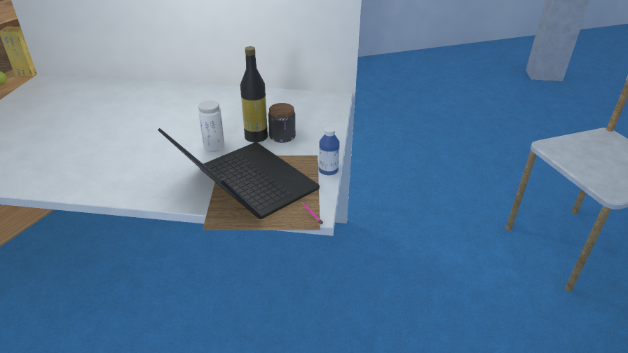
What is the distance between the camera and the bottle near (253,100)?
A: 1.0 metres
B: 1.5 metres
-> B
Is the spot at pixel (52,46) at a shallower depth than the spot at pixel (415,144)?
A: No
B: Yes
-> B
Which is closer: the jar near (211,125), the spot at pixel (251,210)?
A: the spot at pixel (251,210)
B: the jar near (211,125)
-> A
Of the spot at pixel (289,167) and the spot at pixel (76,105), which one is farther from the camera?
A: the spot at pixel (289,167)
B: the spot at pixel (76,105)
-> B
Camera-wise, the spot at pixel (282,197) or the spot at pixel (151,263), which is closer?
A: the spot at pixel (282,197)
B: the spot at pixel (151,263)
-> A
